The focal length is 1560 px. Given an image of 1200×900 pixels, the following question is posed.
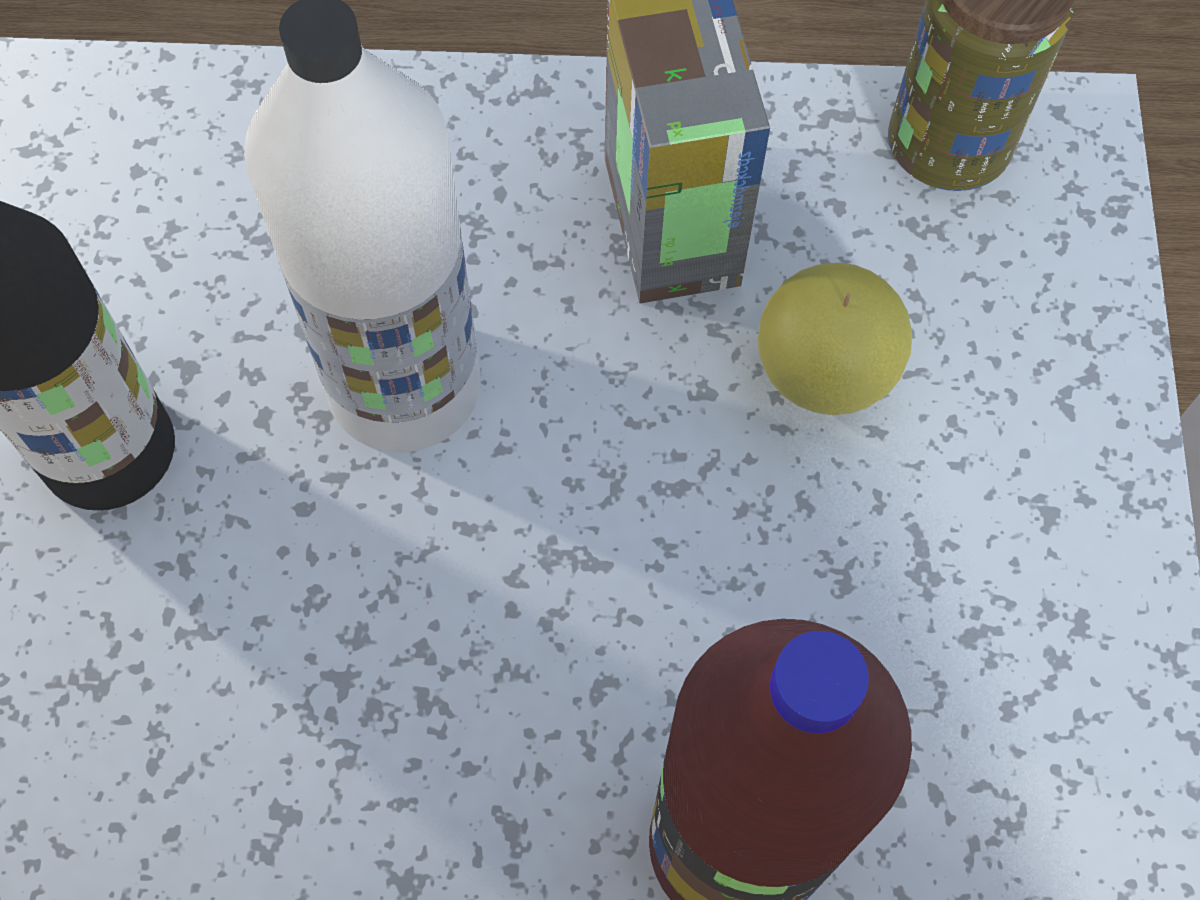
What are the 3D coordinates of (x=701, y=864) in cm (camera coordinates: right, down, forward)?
(4.2, 17.0, 63.9)

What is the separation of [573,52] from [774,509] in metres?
1.396

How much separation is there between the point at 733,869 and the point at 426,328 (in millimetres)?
299

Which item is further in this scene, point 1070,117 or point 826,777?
point 1070,117

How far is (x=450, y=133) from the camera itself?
0.957 metres

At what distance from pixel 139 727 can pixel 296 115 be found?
0.350m

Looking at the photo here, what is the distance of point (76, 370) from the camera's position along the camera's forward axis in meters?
0.729

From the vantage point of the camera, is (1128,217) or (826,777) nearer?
(826,777)

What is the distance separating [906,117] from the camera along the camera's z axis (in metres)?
0.910

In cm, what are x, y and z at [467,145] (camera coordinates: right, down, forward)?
(-8.1, -18.6, 95.4)

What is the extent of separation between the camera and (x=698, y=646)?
0.828m

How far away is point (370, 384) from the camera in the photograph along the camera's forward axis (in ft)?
2.602

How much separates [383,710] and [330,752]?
3.4 centimetres

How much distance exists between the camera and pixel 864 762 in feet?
1.763

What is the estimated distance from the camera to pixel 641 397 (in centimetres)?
88.6

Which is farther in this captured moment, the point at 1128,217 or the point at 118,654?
the point at 1128,217

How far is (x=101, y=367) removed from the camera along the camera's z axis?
2.455 ft
